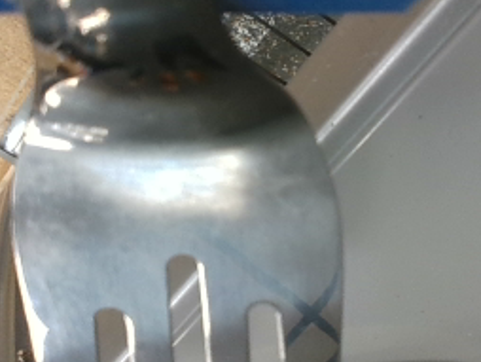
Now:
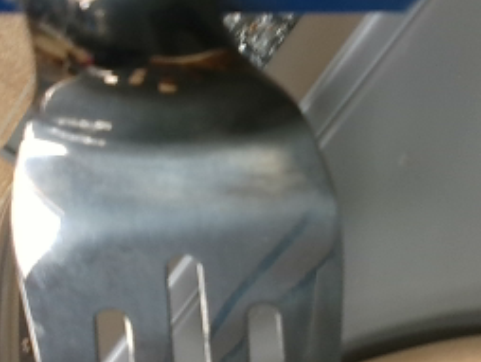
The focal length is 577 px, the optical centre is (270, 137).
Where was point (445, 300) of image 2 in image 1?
[369, 357]
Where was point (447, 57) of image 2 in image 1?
[369, 187]
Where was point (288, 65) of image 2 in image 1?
hidden
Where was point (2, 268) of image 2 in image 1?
out of view
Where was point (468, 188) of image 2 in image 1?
[388, 280]
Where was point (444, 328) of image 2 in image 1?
out of view
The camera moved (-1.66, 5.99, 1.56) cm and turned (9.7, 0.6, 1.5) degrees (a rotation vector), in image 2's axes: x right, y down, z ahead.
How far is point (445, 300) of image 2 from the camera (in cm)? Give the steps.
Same point in image 1: (369, 357)
Lens distortion: small
Without the rotation = (369, 357) rotated by (-9.7, -0.6, -1.5) degrees = (378, 474)
Shift in y = 474 - 300 = 174 px
Pixels from centre = 474 - 137 = 337 px
Depth = (focal length · move down - pixels from centre · move ahead) / shift = (577 · 5.99 - 337 · 1.56) / 174 = (3456.23 - 525.72) / 174 = 2930.51 / 174 = 16.8 cm
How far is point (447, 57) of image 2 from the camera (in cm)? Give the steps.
Same point in image 1: (369, 187)
Lens distortion: small
Without the rotation = (369, 187) rotated by (-9.7, -0.6, -1.5) degrees = (368, 285)
Shift in y = 285 - 57 = 228 px
Pixels from centre = 285 - 137 = 148 px
Depth = (focal length · move down - pixels from centre · move ahead) / shift = (577 · 5.99 - 148 · 1.56) / 228 = (3456.23 - 230.88) / 228 = 3225.35 / 228 = 14.1 cm
